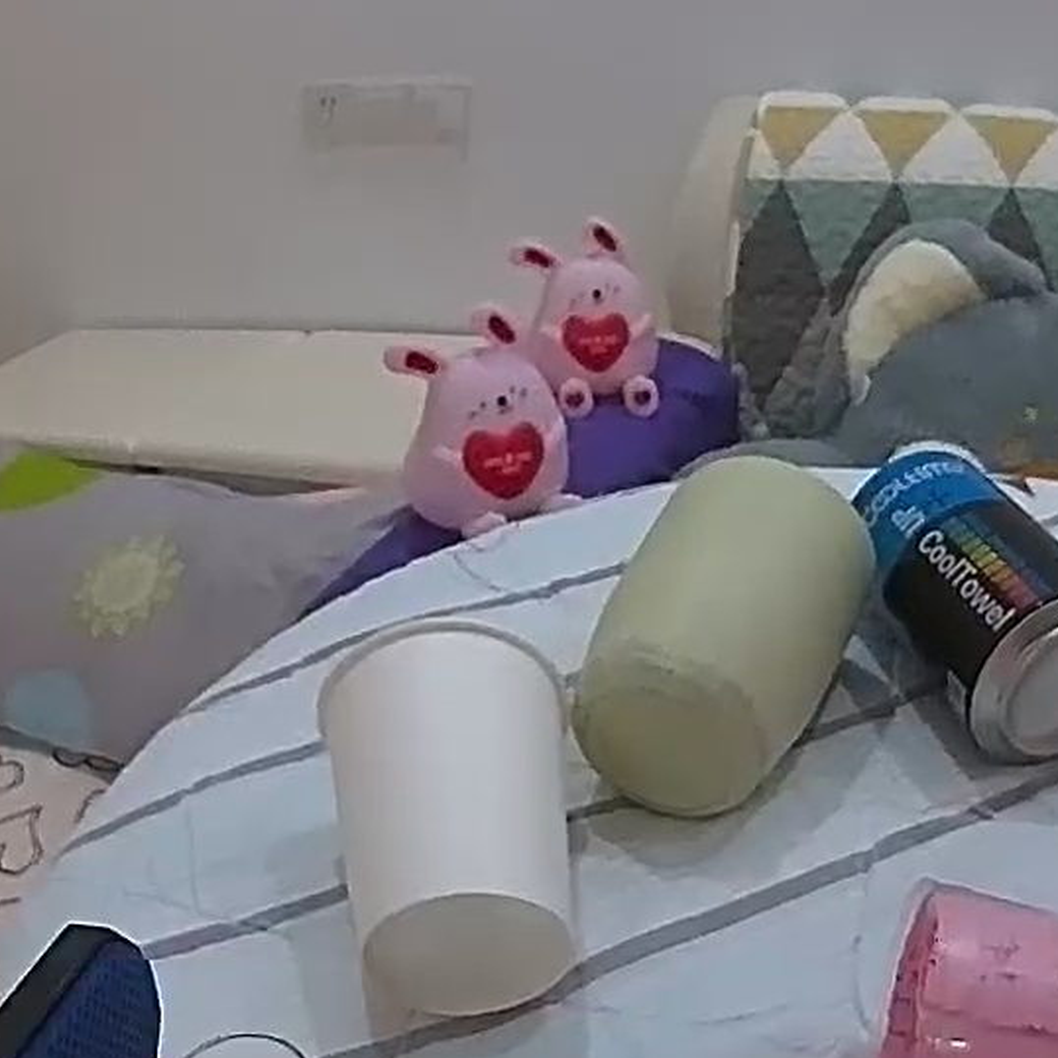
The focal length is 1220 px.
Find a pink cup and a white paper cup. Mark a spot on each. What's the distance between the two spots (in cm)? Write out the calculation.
Pink cup: pixel (1021, 1017), depth: about 21.8 cm
White paper cup: pixel (441, 724), depth: about 30.6 cm
Offset in the image plane: about 13.5 cm
Depth offset = 30.6 - 21.8 = 8.8 cm
Distance = sqrt(offset in the image plane^2 + depth offset^2) = sqrt(13.5^2 + 8.8^2) = 16.1 cm
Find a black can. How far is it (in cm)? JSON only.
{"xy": [1043, 653], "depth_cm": 35.0}
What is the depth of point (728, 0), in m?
1.21
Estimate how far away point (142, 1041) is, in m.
0.10
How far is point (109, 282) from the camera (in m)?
1.68
